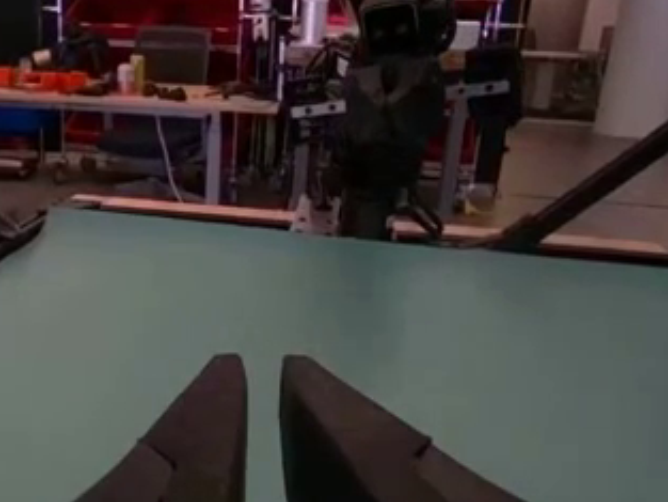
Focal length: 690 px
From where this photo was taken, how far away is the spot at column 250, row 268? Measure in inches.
27.1in
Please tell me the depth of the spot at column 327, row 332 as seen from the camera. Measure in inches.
22.2in
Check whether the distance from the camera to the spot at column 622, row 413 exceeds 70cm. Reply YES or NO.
NO
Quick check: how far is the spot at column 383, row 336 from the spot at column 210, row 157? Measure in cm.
253.9cm
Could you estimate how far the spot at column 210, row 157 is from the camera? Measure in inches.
117.8in
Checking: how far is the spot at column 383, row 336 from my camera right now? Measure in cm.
56.6cm
